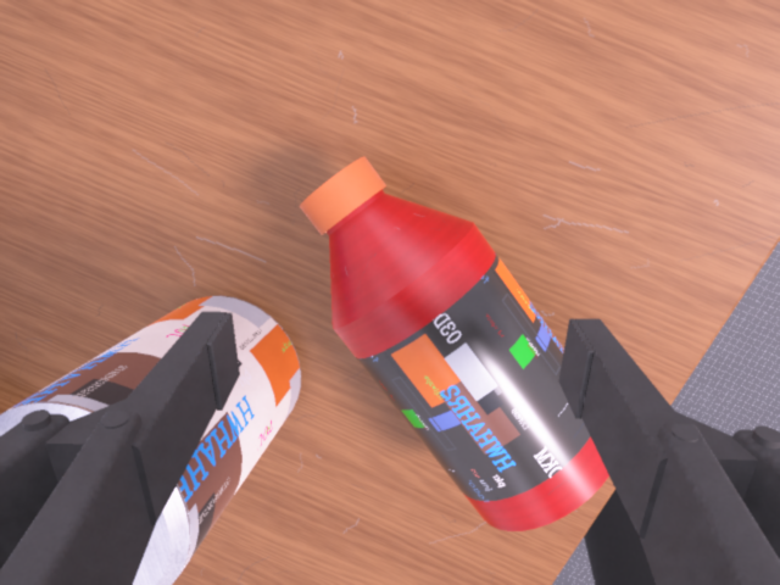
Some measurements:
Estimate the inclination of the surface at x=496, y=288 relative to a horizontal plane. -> 61°.
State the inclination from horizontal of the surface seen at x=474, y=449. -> 13°.
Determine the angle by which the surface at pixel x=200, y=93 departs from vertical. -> 90°.
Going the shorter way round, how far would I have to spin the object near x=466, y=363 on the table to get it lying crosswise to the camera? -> 53°.
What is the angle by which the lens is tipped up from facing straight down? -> 20°.
